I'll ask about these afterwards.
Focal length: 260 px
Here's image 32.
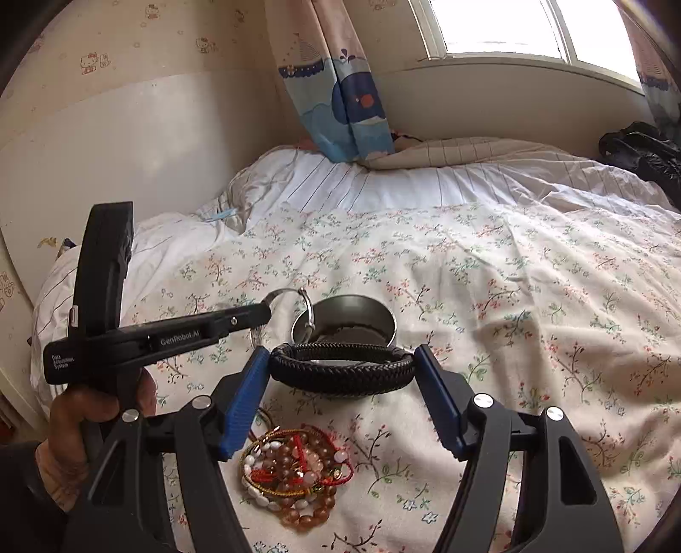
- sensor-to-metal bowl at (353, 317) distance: 11.2 inches
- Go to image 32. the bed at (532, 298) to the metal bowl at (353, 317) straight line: 7.6 inches
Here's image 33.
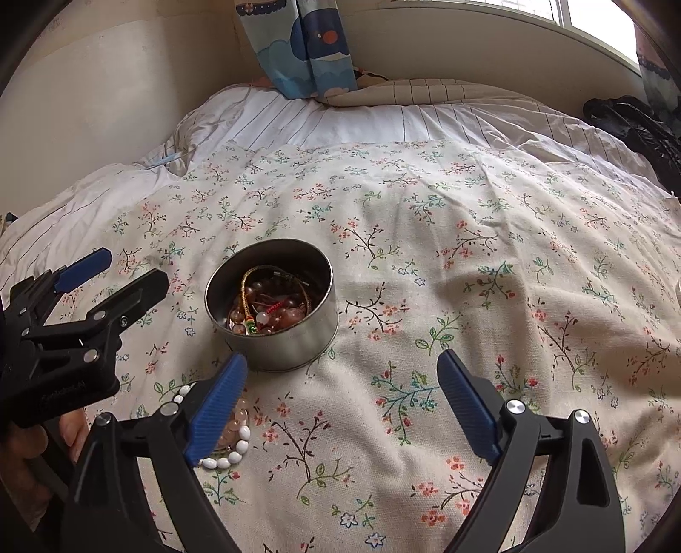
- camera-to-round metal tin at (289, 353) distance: 6.7 inches
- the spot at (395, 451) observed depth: 5.2 inches
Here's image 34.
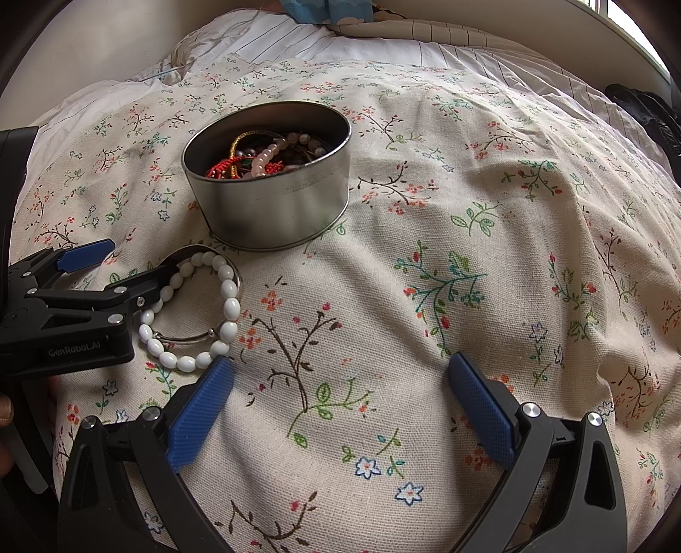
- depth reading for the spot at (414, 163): 6.5 inches
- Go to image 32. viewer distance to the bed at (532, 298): 8.4 inches
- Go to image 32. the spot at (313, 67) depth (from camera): 28.9 inches
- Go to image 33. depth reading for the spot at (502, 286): 6.4 inches
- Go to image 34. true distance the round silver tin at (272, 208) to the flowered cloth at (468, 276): 3.9 inches
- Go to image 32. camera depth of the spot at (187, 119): 26.8 inches
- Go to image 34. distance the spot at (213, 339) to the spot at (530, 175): 8.0 inches
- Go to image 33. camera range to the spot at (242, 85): 26.4 inches
